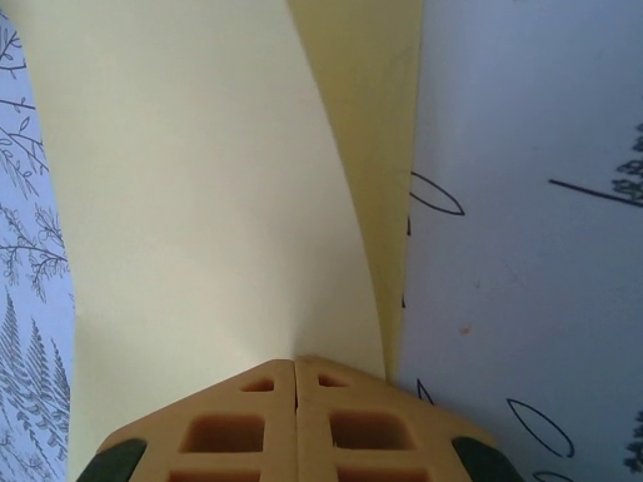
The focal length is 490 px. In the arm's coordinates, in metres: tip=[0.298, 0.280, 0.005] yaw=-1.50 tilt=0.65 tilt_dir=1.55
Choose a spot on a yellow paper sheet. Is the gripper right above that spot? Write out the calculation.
Yellow paper sheet: pixel (213, 237)
Going straight down, the gripper lands at: (300, 383)
Offset right in the image: about -0.019 m
Offset up in the image: about 0.026 m
Image right, in the arm's axes = (cos(yaw), sin(yaw)) = (cos(-1.50), sin(-1.50)) = (0.071, -0.997)
Image up, in the arm's axes = (-sin(yaw), cos(yaw)) = (0.997, 0.071)
Move = offset right * image right + offset up * image up = -0.019 * (0.071, -0.997) + 0.026 * (0.997, 0.071) = (0.025, 0.021) m
New position = tip + move = (0.298, 0.280) + (0.025, 0.021) = (0.323, 0.301) m
Length of the move = sqrt(0.025^2 + 0.021^2) = 0.033 m
Lined up (within 0.02 m)? 0.033 >= 0.02, so no
